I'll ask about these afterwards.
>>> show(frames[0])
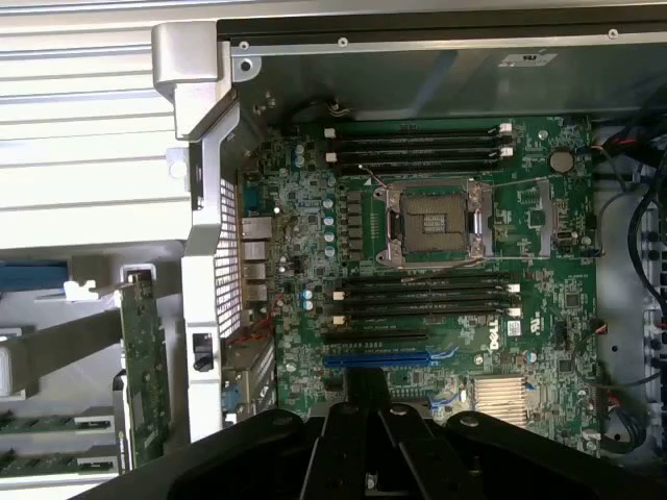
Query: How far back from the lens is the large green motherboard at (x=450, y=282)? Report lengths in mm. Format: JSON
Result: {"result_mm": 353}
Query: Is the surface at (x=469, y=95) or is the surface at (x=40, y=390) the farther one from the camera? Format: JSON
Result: {"result": "surface at (x=40, y=390)"}
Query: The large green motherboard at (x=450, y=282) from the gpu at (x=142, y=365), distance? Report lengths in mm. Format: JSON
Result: {"result_mm": 259}
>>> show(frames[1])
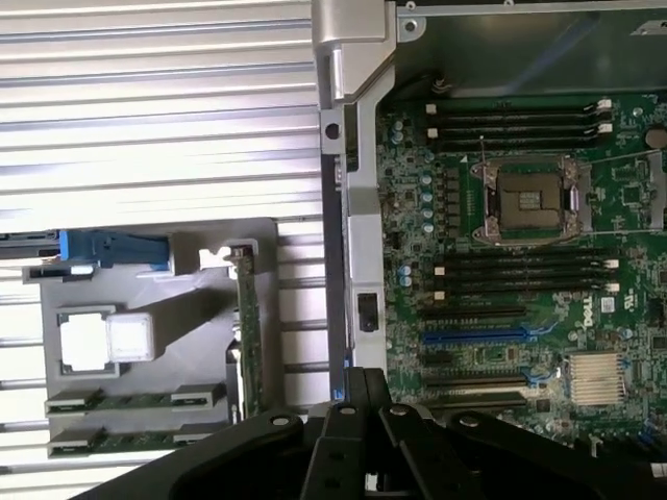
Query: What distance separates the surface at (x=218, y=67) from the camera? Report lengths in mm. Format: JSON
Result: {"result_mm": 374}
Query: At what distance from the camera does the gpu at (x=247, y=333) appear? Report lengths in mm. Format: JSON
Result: {"result_mm": 309}
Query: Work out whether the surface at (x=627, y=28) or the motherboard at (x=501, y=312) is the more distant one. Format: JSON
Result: {"result": "motherboard at (x=501, y=312)"}
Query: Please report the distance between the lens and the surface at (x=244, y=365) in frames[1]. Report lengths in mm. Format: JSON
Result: {"result_mm": 298}
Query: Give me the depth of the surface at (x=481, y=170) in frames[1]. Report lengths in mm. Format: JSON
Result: {"result_mm": 354}
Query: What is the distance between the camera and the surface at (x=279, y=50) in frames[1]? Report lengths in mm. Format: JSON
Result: {"result_mm": 372}
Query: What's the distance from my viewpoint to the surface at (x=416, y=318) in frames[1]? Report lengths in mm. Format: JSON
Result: {"result_mm": 358}
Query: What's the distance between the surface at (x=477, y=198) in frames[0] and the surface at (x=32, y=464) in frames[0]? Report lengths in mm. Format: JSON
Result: {"result_mm": 457}
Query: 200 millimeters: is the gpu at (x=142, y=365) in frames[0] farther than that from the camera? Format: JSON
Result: {"result": true}
